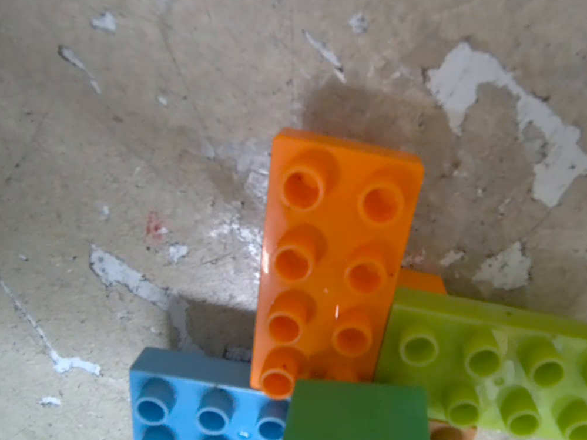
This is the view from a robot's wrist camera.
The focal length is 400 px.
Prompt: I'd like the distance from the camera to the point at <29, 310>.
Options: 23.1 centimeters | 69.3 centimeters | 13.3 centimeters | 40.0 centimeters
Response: 13.3 centimeters

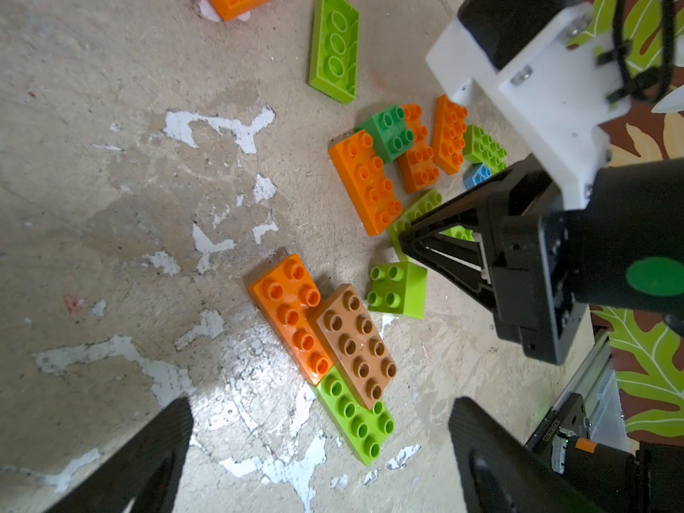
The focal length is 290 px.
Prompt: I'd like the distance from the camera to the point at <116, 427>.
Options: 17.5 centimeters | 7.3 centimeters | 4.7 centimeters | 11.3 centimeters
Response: 11.3 centimeters

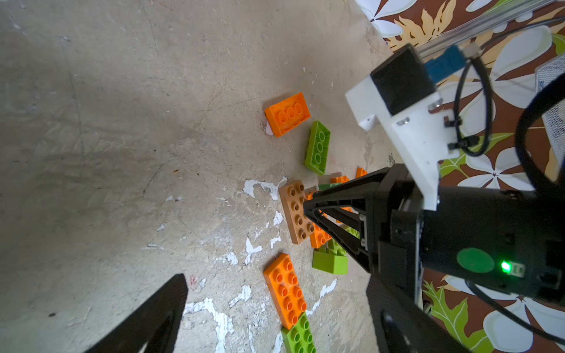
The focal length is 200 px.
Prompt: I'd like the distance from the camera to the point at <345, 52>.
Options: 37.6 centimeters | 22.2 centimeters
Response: 37.6 centimeters

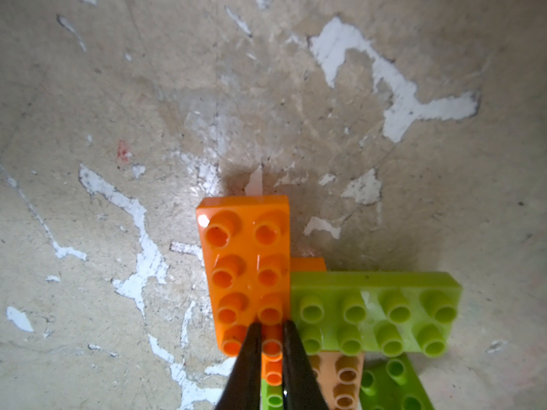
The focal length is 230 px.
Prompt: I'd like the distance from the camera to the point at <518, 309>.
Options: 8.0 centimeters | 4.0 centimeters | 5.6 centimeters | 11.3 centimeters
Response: 11.3 centimeters

